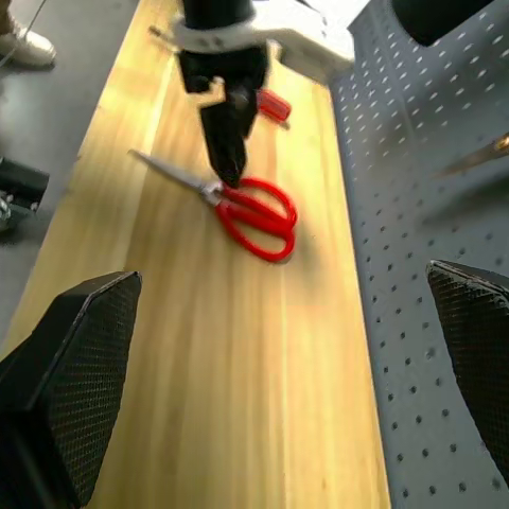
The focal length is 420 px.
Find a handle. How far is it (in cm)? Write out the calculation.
Pixel: (239, 207)
Edge pixels: (223, 189), (294, 242)
Size in the image = √((294 - 223)² + (242 - 189)²) = 89 px
Physical size ≈ 8.4 cm
Depth = focal length · physical size / size in the image = 420 · 8.4 / 89 = 39.6 cm
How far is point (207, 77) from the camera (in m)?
0.295
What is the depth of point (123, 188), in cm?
33.3
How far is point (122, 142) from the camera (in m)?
0.358
